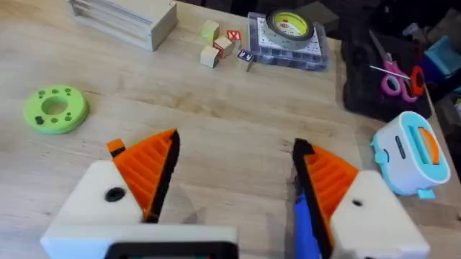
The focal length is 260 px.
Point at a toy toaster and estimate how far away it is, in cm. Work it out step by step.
Position in the image: (410, 159)
Endpoints: (391, 121), (430, 197)
Span in the image = √((430 − 391)² + (197 − 121)²) = 85 px
Physical span ≈ 13.9 cm
Distance = focal length × physical span ÷ span in the image = 260 × 13.9 ÷ 85 = 42.5 cm
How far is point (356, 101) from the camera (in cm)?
53.3
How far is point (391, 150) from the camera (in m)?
0.469
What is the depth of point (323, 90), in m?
0.591
